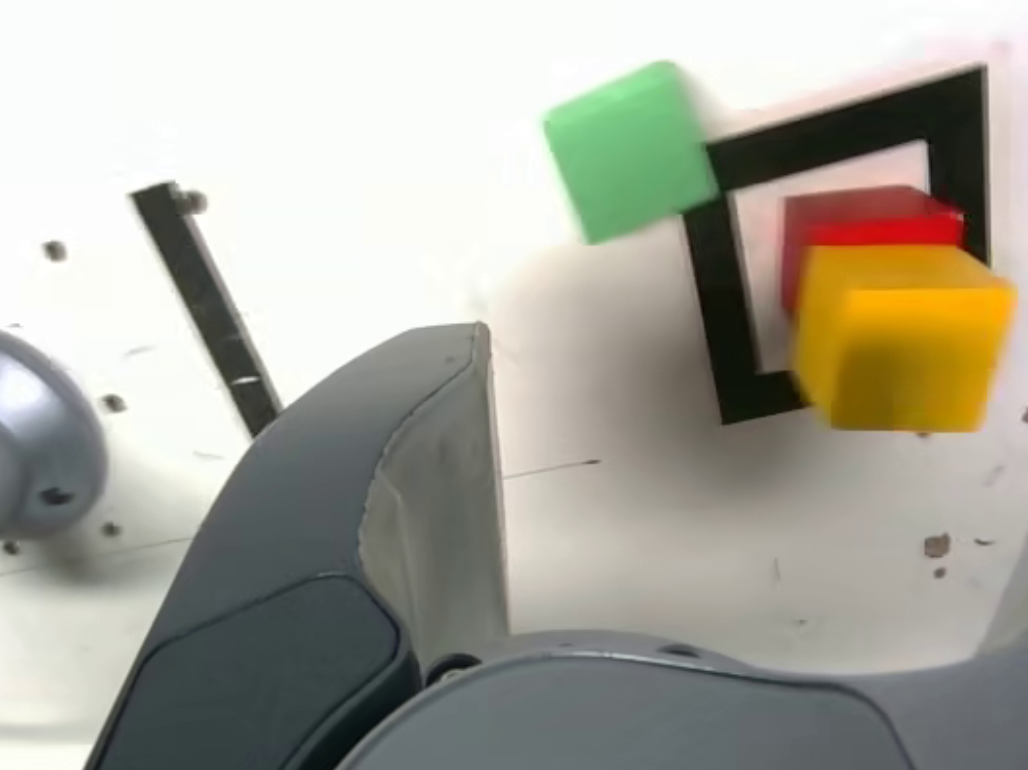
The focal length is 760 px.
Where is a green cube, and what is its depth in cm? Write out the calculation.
Location: (629, 151)
Edges: (561, 180), (702, 123)
Size in pixels = sqrt((702 - 561)^2 + (180 - 123)^2) = 152 px
Real size ≈ 4.2 cm
Distance from the camera = focal length * real size / size in pixels = 760 * 4.2 / 152 = 21.0 cm
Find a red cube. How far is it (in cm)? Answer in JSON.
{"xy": [859, 231], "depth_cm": 21.9}
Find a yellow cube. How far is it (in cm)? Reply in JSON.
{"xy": [898, 334], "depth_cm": 19.4}
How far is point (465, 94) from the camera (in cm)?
25.2
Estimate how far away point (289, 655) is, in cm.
6.8
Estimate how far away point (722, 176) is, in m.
0.255
